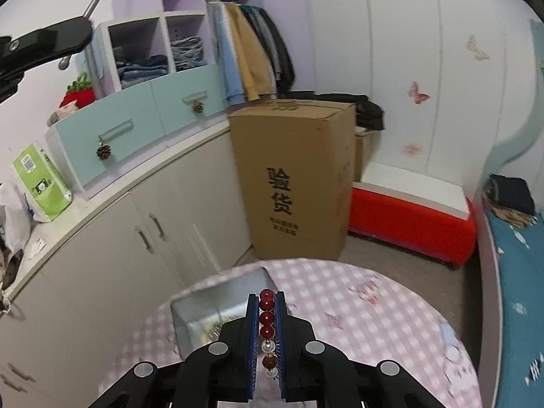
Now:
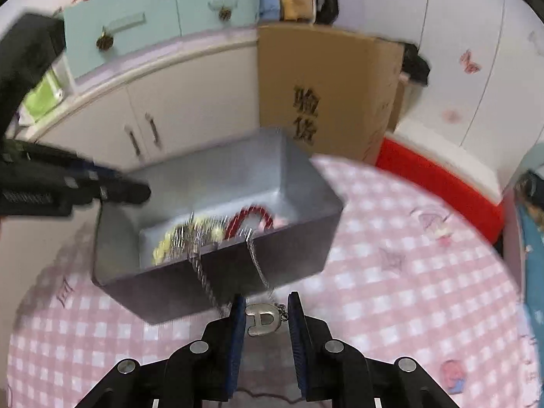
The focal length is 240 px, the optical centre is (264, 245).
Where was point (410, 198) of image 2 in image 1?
[348, 275]
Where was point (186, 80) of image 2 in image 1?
[177, 179]
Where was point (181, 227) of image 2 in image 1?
[214, 324]
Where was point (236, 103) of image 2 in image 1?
[221, 189]
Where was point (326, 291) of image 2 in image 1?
hidden
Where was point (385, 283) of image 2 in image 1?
[330, 335]
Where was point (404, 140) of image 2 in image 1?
[371, 186]
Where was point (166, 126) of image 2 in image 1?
[167, 221]
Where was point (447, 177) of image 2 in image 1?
[415, 210]
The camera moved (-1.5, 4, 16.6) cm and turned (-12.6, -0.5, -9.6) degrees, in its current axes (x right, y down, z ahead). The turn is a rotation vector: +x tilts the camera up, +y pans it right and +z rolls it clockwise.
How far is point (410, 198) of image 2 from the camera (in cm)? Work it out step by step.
In image 1: (348, 275)
Lens distortion: too large to triangulate
Depth by eye ≈ 22.0 cm
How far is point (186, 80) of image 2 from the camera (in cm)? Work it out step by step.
In image 1: (177, 179)
Lens distortion: too large to triangulate
Depth by eye ≈ 56.9 cm
